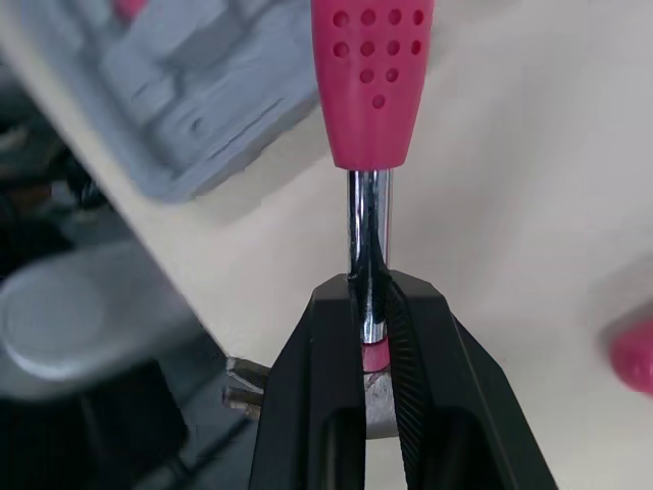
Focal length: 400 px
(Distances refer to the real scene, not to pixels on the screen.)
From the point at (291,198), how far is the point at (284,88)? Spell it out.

four centimetres

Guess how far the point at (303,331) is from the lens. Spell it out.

seven centimetres

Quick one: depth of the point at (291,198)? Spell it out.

fifteen centimetres

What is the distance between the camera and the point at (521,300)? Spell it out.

fourteen centimetres

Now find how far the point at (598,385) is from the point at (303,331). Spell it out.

twelve centimetres

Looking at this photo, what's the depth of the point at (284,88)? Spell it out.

thirteen centimetres

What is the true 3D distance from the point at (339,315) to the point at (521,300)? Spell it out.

ten centimetres

